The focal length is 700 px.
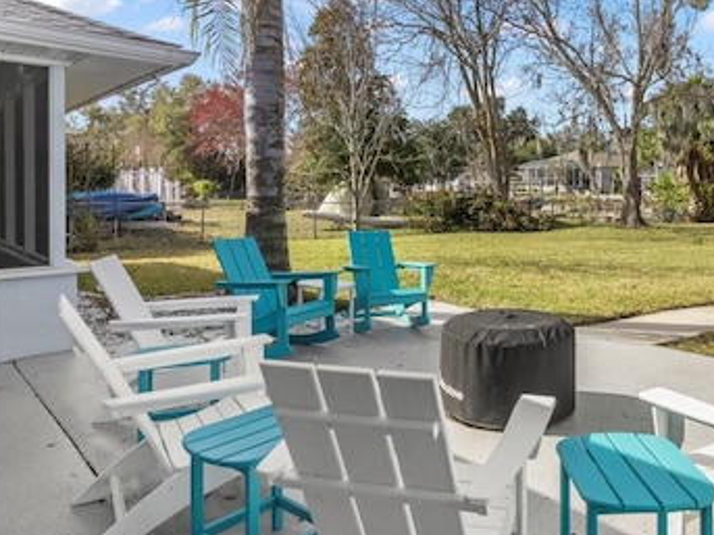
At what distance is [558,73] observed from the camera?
2186 centimetres

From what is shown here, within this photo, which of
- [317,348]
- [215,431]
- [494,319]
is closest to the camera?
[215,431]

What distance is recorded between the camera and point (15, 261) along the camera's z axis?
6.42 metres

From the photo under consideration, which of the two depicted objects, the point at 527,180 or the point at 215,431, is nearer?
the point at 215,431

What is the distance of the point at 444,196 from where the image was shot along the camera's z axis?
20.0 m

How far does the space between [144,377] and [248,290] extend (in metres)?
2.05

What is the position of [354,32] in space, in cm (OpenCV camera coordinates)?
(-4, -609, 1790)

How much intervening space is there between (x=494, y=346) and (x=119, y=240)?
578 inches

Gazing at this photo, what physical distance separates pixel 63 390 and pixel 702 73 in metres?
22.4

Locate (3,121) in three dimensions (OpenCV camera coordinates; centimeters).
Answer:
(-286, -122, 621)

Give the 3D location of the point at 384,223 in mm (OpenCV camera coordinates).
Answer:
(918, -1423, 22589)

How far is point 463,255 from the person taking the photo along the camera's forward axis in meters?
13.9

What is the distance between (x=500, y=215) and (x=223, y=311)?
1504cm

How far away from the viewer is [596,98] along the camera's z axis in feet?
69.1

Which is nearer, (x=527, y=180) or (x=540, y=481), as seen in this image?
(x=540, y=481)

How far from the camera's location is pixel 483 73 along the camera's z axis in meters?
20.9

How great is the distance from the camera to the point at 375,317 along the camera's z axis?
24.2 ft

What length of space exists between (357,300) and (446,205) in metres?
13.5

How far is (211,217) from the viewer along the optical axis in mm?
25308

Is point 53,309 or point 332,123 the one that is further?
point 332,123

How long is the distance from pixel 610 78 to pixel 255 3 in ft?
56.1

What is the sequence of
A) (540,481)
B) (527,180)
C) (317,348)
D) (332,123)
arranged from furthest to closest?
(527,180)
(332,123)
(317,348)
(540,481)

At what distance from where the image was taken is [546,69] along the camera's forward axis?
21858 mm
